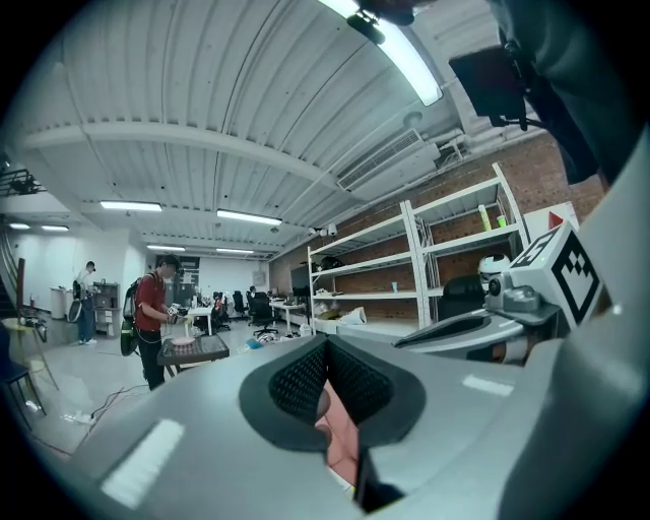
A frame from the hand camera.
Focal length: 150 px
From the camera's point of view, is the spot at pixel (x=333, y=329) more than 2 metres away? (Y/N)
Y
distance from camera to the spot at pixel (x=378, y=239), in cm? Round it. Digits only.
240
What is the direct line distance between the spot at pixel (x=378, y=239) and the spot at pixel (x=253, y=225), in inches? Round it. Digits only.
126
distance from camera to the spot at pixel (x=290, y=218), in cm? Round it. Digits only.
377
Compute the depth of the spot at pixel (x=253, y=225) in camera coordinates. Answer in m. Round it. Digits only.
3.88
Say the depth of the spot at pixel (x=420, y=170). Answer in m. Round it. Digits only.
1.73
